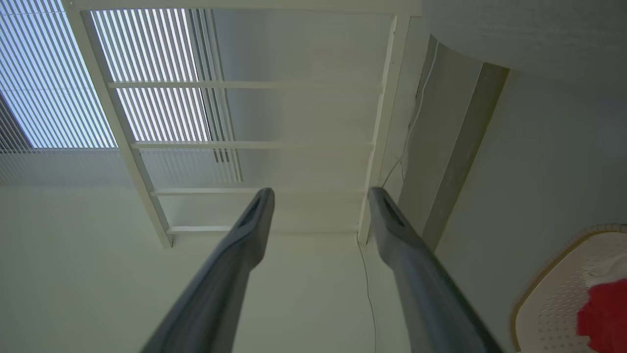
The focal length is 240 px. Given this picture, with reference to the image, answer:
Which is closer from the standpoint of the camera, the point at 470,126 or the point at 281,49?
the point at 470,126

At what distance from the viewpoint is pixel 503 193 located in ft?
1.88

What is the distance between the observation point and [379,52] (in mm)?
878

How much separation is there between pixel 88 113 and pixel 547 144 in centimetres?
159.8

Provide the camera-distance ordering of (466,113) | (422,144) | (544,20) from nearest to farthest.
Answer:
(544,20) < (466,113) < (422,144)

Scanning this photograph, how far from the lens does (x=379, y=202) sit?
93 mm

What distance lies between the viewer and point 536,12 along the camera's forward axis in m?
0.16

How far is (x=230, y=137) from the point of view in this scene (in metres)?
0.95

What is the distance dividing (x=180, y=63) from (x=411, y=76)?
80.6 cm

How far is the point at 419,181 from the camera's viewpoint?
2.845 ft

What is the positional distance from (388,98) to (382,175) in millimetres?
419

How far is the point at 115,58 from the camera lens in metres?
0.71

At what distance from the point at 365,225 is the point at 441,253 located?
294 millimetres

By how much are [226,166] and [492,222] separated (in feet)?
3.21

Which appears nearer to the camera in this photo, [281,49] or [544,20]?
[544,20]

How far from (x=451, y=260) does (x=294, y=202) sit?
63.7 centimetres

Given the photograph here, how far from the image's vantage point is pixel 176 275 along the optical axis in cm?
100.4

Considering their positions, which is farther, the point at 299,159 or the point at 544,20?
the point at 299,159

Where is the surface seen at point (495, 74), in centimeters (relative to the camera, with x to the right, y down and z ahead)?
(43.0, -23.9, 55.0)

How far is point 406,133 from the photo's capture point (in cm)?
100.4

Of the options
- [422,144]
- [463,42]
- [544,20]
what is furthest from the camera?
[422,144]

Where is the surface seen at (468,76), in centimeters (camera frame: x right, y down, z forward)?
(39.2, -25.3, 59.6)

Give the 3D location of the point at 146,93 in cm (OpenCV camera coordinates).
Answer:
(-56.6, -27.9, 79.7)
